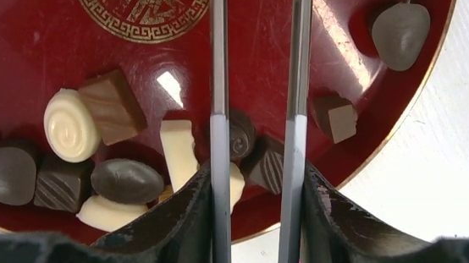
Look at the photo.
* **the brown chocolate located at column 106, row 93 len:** 34 millimetres
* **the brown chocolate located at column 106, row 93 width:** 22 millimetres
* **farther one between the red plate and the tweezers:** the red plate
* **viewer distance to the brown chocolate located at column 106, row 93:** 179 millimetres
